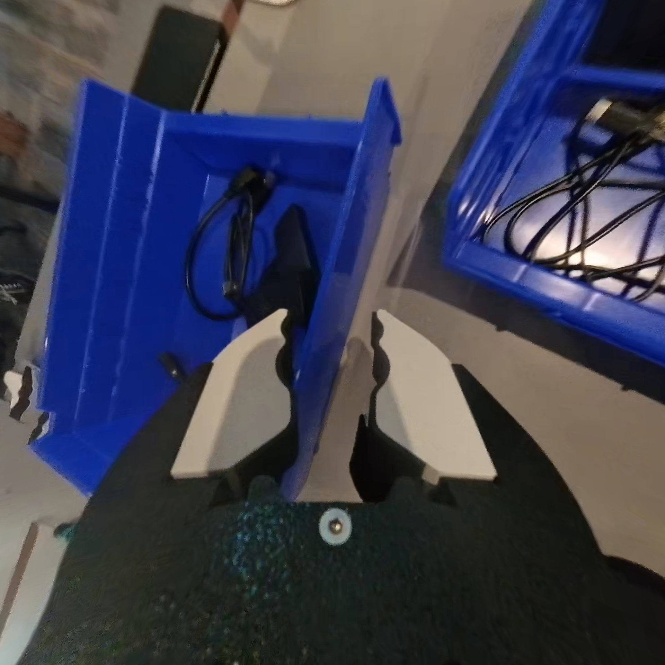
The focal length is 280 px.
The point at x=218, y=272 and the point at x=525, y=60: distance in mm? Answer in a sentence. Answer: I get 259 mm.
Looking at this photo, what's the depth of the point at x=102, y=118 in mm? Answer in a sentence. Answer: The camera is 201 mm from the point at x=102, y=118.
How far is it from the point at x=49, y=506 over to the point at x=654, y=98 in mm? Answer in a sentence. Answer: They're about 737 mm apart.
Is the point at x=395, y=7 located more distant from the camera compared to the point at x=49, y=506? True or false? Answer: False.
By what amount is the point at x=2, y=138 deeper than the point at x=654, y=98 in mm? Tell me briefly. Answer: 1366 mm.
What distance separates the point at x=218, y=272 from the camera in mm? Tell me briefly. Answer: Close to 279 mm.
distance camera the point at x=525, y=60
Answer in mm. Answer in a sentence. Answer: That's 101 mm.
